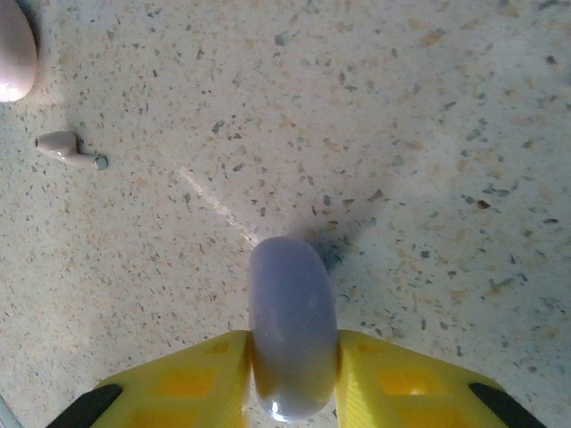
**After applying np.flipud to the image, which would appear higher, the pink disc or the earbud at (67, 148)? Format: JSON**
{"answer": "the earbud"}

**If the image were mistakenly rotated a full 360 degrees, which side of centre would the earbud at (67, 148) land on, left or right? Format: JSON**
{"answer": "left"}

**Which half of the picture would contain the pink disc, right or left, after a flip that keeps the top and bottom edges where they are? Format: JSON**
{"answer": "right"}

